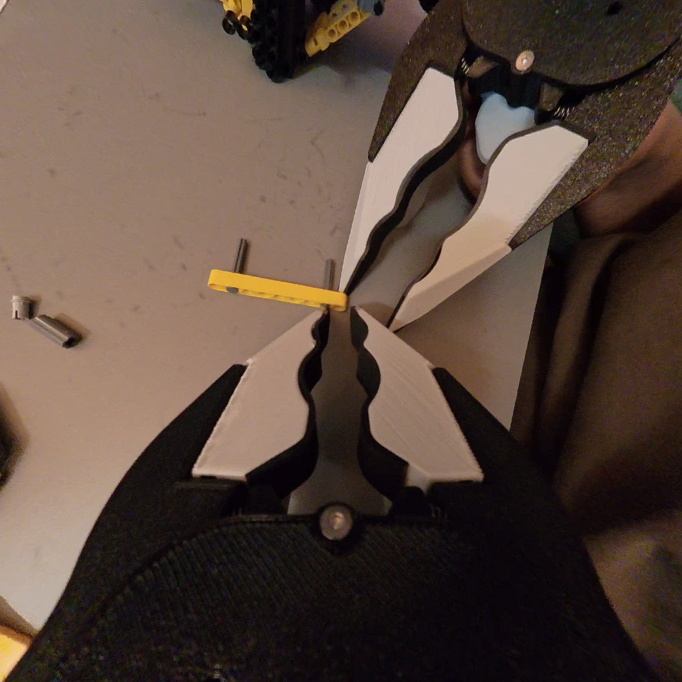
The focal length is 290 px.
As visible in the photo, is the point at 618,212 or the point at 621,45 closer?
the point at 621,45

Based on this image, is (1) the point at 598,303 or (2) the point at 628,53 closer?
(2) the point at 628,53

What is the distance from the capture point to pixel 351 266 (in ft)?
0.49

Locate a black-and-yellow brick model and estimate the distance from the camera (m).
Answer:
(287, 33), 0.170 m

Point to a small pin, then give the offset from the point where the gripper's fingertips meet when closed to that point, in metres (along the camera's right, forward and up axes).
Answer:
(17,306), offset (-0.138, -0.031, 0.000)

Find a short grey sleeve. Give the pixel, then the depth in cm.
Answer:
(55, 330), 12.1 cm

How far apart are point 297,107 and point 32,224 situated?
6.44 inches

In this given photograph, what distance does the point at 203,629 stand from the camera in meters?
0.04

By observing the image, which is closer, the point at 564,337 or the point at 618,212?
the point at 564,337

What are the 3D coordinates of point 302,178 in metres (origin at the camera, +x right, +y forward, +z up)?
(-0.024, 0.178, 0.101)

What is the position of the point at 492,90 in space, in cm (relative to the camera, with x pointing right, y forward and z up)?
(6.5, 12.3, 10.8)

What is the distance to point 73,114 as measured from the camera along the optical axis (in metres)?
0.15

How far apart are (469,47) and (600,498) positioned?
7.43 inches

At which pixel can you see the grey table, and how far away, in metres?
(147, 166), 0.156 metres

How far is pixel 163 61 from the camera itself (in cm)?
17.5

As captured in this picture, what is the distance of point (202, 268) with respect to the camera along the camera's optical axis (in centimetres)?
15.0

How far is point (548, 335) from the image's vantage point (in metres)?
0.19

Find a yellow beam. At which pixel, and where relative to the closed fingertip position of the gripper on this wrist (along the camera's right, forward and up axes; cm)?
[276, 291], offset (-3.3, -0.4, 1.1)

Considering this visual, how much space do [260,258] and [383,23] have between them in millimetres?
236

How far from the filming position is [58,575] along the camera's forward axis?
0.354ft

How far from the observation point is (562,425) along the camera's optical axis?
156mm

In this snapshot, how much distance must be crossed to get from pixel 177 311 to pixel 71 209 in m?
0.07
